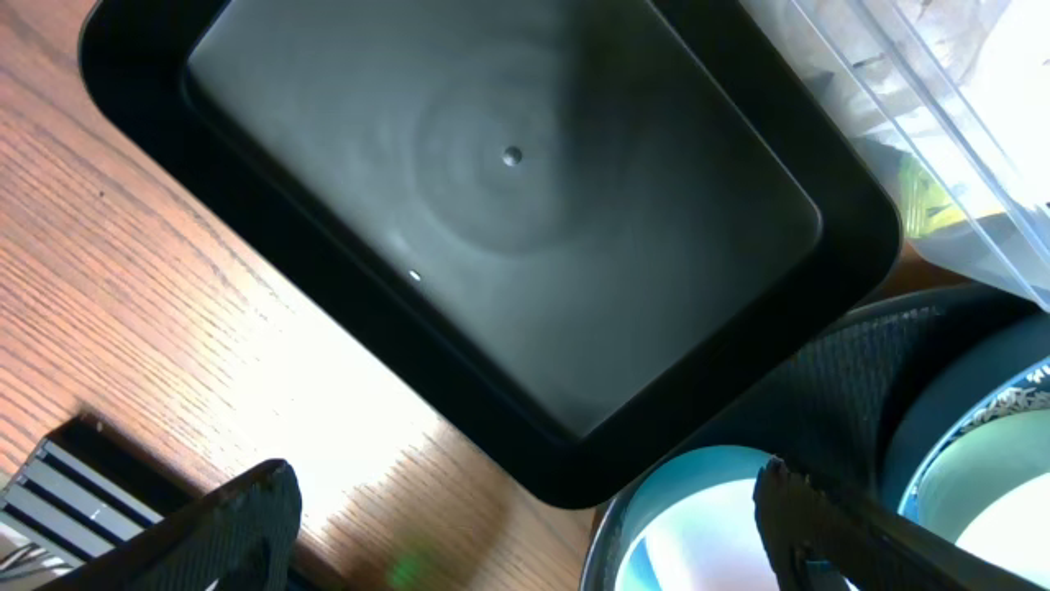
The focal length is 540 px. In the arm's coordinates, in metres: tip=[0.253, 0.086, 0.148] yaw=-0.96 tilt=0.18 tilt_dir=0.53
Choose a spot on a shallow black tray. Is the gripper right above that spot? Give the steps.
Shallow black tray: pixel (771, 248)
Spot straight below the gripper: (522, 277)
Error right in the picture ≈ 0.114 m
Error up in the picture ≈ 0.014 m
Picture right, in the arm's axes = (cos(yaw), sin(yaw)) = (cos(-0.96), sin(-0.96)) = (0.574, -0.819)
Picture up, in the arm's axes = (-sin(yaw), cos(yaw)) = (0.819, 0.574)
Move = error right × picture right + error up × picture up = 0.114 × (0.574, -0.819) + 0.014 × (0.819, 0.574) = (0.077, -0.085) m
Goal = tip + move = (0.253, 0.086) + (0.077, -0.085) = (0.330, 0.001) m
Distance to move = √(0.077² + (-0.085)²) = 0.115 m
Lined up (within 0.02 m)? 0.115 ≥ 0.02, so no
